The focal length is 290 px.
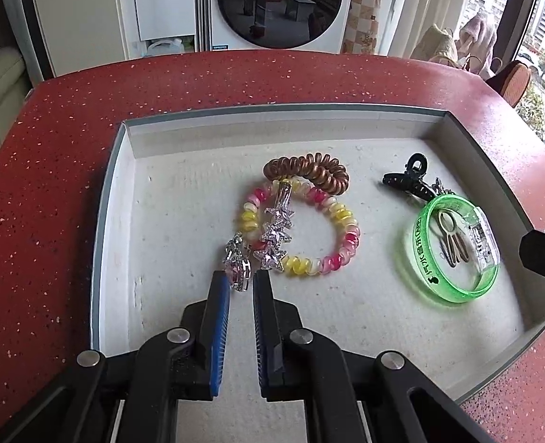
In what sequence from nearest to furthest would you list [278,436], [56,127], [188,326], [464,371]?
[188,326] < [278,436] < [464,371] < [56,127]

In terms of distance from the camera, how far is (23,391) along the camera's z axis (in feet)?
0.328

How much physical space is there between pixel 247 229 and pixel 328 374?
0.110m

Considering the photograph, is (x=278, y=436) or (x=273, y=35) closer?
(x=278, y=436)

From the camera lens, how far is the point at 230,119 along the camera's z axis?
196mm

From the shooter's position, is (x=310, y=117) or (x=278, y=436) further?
(x=310, y=117)

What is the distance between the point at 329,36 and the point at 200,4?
0.604m

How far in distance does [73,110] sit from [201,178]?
0.184 metres

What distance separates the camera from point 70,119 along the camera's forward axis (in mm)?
229

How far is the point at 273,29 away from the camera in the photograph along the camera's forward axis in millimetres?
988

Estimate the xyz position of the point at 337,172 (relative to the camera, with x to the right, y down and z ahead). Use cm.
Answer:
(4.4, -3.2, 19.4)

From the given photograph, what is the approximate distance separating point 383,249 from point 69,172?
0.787ft

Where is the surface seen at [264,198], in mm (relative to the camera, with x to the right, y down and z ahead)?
(-5, -14, 180)

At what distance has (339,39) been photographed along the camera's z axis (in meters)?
1.078

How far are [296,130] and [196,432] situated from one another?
0.683 ft

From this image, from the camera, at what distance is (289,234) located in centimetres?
17.5

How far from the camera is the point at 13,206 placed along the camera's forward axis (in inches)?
6.53

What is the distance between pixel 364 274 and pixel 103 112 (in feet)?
0.874

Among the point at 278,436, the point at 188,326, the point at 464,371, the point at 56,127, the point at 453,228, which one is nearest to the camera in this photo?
the point at 188,326

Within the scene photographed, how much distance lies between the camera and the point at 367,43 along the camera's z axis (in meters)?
1.149

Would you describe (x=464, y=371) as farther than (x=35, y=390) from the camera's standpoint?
Yes

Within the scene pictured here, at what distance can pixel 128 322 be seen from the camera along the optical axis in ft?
0.442

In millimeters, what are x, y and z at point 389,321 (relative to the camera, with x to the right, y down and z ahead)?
(67, 57, 151)
